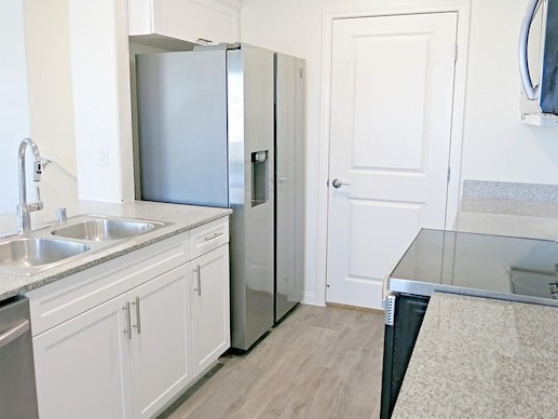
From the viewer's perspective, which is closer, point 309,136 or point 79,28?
point 79,28

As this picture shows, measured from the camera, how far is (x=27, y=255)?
2032 mm

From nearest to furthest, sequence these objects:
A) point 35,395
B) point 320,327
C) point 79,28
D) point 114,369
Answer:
point 35,395, point 114,369, point 79,28, point 320,327

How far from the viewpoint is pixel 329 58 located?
3.34 m

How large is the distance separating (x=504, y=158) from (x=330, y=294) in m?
1.51

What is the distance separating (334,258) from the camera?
3.57 m

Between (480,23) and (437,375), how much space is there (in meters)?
2.67

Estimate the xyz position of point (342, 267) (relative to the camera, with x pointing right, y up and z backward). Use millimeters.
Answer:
(461, -417, -3547)

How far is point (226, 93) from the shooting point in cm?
261

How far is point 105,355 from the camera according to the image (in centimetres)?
183

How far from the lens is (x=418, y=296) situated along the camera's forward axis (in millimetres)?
1389

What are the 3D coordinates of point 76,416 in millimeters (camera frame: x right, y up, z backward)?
(-700, -712, -1706)

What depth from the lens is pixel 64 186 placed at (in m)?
3.95

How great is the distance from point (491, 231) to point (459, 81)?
1339 mm

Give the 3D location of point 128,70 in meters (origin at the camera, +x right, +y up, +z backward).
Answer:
(-0.84, 0.78, -2.73)

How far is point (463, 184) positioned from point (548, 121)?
1264mm

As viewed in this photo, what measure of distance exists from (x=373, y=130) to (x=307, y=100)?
523 millimetres

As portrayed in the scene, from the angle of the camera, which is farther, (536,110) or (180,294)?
(180,294)

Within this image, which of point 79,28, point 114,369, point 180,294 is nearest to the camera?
point 114,369

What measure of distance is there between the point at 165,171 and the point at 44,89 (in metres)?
1.80

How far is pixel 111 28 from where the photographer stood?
2.61 metres

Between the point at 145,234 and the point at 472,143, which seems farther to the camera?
the point at 472,143

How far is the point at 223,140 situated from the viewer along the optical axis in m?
2.66
